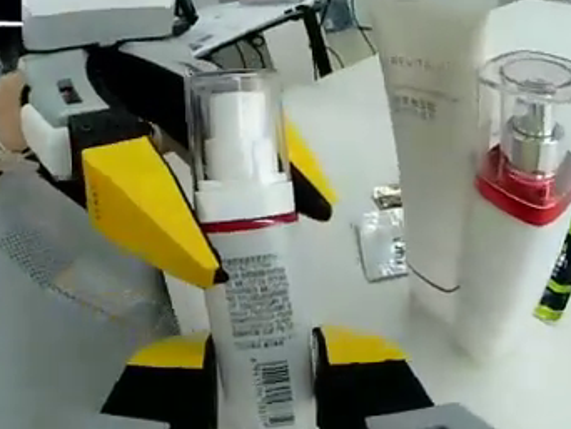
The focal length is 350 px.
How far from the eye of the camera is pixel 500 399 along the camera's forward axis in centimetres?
15.3

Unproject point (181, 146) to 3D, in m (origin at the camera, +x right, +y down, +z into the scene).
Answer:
(-0.046, -0.029, 0.148)

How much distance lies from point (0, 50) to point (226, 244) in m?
5.29

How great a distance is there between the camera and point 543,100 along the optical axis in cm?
8.4

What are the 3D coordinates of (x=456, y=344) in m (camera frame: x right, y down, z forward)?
(0.106, 0.083, 0.191)

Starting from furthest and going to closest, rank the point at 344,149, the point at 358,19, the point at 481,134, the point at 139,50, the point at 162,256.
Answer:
the point at 358,19 → the point at 344,149 → the point at 139,50 → the point at 481,134 → the point at 162,256

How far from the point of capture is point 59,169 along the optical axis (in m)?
0.10

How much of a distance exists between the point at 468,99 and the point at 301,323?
0.10 m

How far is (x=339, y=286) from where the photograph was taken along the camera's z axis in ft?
0.84

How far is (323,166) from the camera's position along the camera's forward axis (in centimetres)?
38.2

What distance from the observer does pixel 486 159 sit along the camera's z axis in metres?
0.12

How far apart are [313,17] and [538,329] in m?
0.77

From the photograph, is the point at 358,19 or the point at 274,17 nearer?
the point at 274,17

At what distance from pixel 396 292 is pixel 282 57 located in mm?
1969

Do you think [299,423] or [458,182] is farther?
[458,182]

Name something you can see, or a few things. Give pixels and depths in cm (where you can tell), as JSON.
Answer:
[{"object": "clear-capped pump bottle", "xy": [247, 259]}, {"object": "red-collared bottle", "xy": [525, 209], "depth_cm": 10.2}]

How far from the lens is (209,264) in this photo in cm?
8.3

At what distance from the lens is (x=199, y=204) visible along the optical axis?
3.60 inches
